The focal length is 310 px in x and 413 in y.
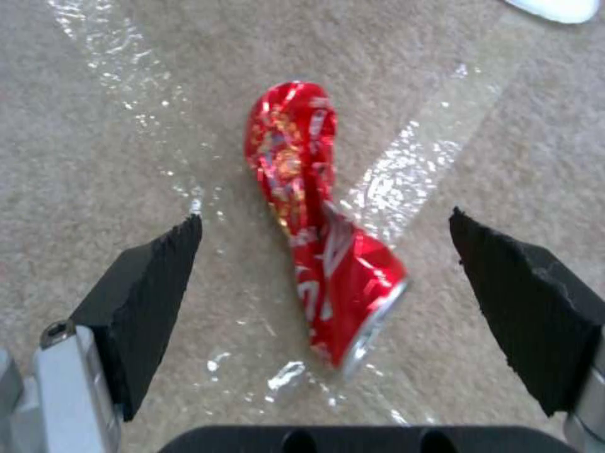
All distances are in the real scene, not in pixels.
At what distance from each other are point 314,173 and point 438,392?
125 mm

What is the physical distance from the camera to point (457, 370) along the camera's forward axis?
0.192 meters

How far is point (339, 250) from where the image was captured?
0.153 meters

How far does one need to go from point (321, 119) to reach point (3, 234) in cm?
19.1

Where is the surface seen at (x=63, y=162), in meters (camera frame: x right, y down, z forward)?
(-0.151, -0.031, 0.193)

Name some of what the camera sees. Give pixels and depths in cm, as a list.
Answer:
- taped floor [94,188]: 19.0 cm

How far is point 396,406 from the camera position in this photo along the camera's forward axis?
0.589 ft

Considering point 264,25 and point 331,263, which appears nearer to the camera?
point 331,263

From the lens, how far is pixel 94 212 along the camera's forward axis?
0.185 m

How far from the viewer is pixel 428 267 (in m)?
0.213

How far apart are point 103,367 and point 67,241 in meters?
0.146

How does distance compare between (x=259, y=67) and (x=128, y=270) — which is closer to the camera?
(x=128, y=270)

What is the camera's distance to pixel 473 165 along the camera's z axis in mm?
253

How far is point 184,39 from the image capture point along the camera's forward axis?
0.245m

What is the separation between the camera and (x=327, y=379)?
0.580 feet

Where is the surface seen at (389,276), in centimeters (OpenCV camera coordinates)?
(4.0, 1.7, 14.3)

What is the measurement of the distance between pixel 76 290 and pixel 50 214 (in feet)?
0.136

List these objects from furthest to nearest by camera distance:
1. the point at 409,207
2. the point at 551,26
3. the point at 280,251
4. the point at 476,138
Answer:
1. the point at 551,26
2. the point at 476,138
3. the point at 409,207
4. the point at 280,251
